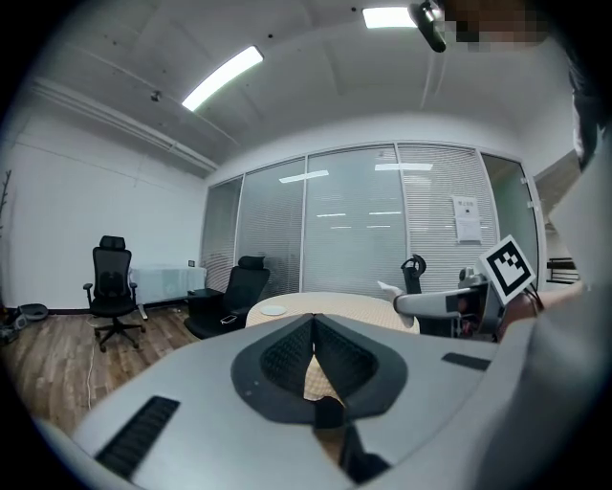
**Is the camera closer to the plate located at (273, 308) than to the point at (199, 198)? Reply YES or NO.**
YES

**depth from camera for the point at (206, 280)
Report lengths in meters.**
It's roughly 2.170 m from the lens.

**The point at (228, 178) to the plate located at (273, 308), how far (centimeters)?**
Straight line: 240.0 cm.

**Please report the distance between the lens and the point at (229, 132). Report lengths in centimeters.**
It's about 226.6 cm away.

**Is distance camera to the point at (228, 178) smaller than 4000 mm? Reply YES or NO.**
YES

